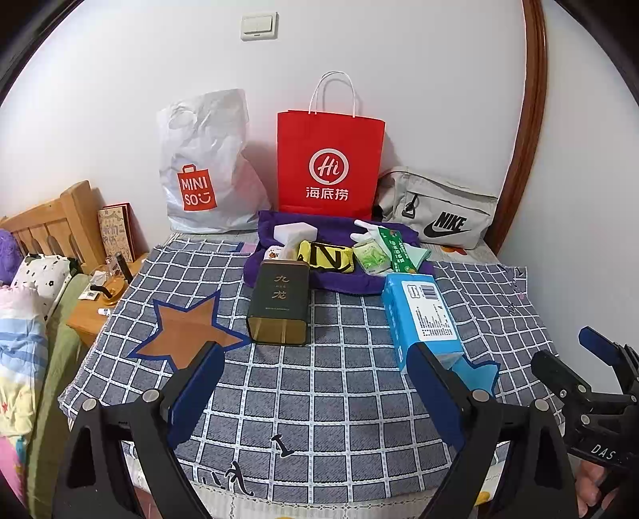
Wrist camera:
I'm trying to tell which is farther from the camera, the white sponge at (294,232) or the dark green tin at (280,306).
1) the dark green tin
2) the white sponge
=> 2) the white sponge
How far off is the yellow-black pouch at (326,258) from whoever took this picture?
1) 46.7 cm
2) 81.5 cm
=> 1) 46.7 cm
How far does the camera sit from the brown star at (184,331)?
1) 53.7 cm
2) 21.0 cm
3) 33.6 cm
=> 3) 33.6 cm
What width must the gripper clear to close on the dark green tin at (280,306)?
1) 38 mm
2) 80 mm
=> 2) 80 mm
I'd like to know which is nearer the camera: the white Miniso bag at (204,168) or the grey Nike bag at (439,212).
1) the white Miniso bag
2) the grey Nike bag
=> 1) the white Miniso bag
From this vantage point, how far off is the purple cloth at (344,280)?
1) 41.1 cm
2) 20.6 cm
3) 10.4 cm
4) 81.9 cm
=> 1) 41.1 cm
